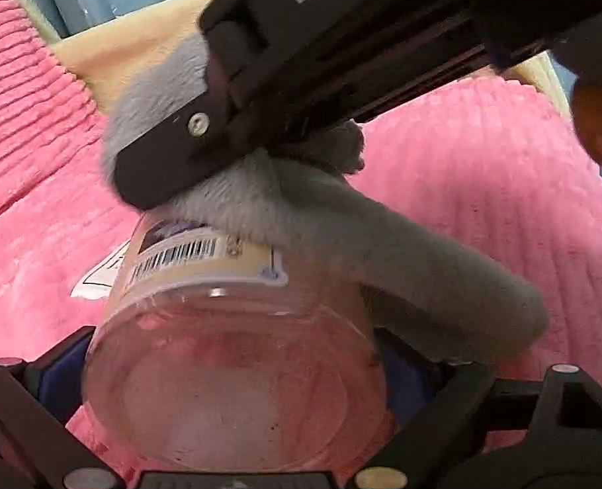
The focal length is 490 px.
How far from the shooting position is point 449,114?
0.393 metres

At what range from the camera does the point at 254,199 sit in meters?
0.122

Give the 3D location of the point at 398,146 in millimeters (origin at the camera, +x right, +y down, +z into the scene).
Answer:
(72, -70, 350)

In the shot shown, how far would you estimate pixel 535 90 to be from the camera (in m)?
0.439

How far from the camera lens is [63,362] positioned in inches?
4.15

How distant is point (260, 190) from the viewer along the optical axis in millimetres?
123

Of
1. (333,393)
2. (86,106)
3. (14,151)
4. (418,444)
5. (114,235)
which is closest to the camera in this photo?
(418,444)

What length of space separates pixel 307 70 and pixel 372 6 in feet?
0.064

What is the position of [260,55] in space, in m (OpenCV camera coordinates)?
(-0.007, -0.034, 0.084)

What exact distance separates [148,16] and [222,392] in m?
0.557

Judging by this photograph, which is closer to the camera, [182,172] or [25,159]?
[182,172]

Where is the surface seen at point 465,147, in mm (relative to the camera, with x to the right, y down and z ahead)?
(117, -66, 328)

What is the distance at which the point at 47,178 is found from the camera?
1.637 feet

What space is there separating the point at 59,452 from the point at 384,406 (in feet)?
0.259

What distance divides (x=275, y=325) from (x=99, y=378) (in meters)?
0.045

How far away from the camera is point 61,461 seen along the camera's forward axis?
0.061m

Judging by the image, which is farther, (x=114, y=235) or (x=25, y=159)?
(x=25, y=159)

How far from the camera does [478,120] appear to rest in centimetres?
37.0

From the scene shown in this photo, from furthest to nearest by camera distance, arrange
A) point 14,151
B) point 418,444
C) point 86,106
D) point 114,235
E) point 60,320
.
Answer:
point 86,106 → point 14,151 → point 114,235 → point 60,320 → point 418,444

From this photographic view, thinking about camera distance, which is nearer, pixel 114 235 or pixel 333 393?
pixel 333 393

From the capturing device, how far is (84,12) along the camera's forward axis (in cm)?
64.8

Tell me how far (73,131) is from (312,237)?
22.16 inches

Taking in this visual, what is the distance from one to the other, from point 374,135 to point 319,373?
29.6cm
